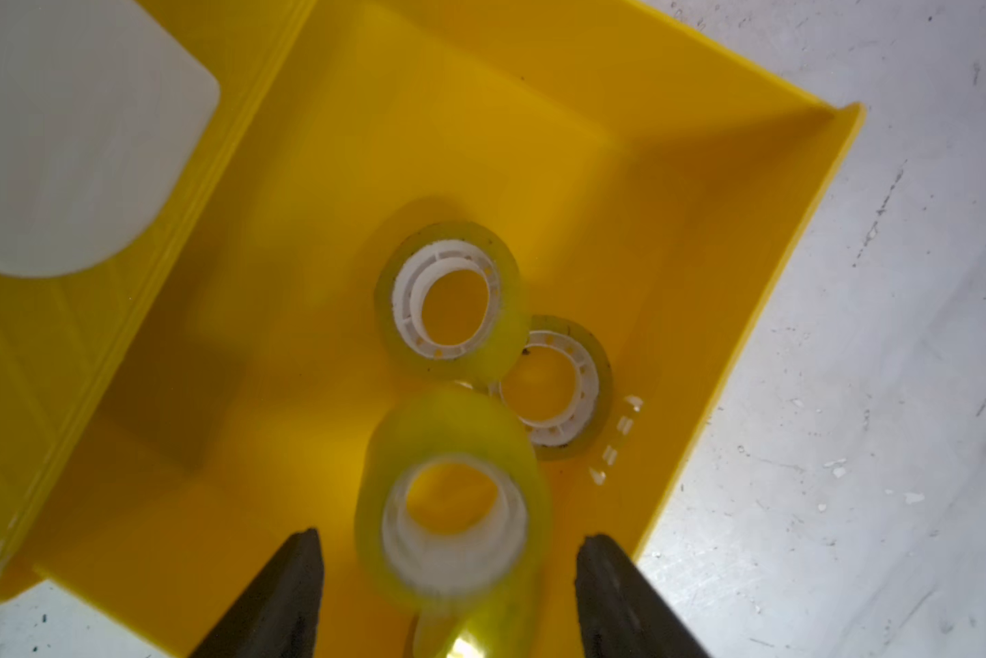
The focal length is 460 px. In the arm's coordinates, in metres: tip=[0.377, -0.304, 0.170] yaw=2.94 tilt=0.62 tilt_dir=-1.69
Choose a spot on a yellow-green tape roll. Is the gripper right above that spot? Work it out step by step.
Yellow-green tape roll: pixel (449, 247)
Spot straight below the gripper: (472, 447)
Offset right in the image ≈ -0.003 m
Offset up in the image ≈ 0.072 m
Image right, in the arm's axes = (cos(yaw), sin(yaw)) = (cos(2.94), sin(2.94)) = (-0.980, 0.200)
Image up, in the arm's axes = (-sin(yaw), cos(yaw)) = (-0.200, -0.980)
Move = offset right × image right + offset up × image up = -0.003 × (-0.980, 0.200) + 0.072 × (-0.200, -0.980) = (-0.011, -0.071) m
Goal = tip + move = (0.377, -0.304) + (-0.011, -0.071) = (0.366, -0.375) m
Distance to move = √((-0.011)² + (-0.071)²) = 0.072 m
Lined up (within 0.02 m)? 0.072 ≥ 0.02, so no
